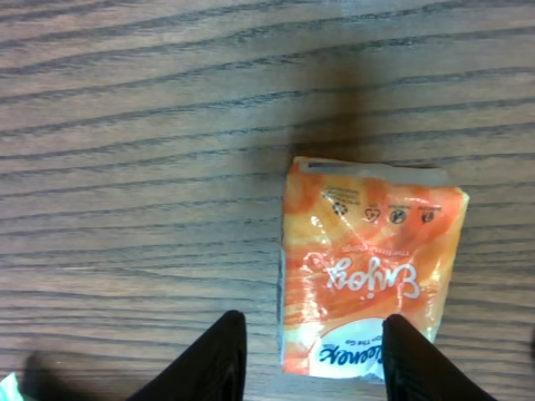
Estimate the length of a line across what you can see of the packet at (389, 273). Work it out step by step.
Actual span ≈ 5.2 cm
Opposite edges: (282, 264), (448, 279)
Span in the image = √((448 - 282)² + (279 - 264)²) = 167 px
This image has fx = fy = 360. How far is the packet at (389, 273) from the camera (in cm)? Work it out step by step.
Distance = focal length × actual span / span in the image = 360 × 5.2 / 167 = 11.2 cm
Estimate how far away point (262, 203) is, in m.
0.131
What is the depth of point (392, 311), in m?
0.114
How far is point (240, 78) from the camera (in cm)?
11.6
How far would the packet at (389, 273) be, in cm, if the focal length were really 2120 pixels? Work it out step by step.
Distance = focal length × actual span / span in the image = 2120 × 5.2 / 167 = 66.0 cm
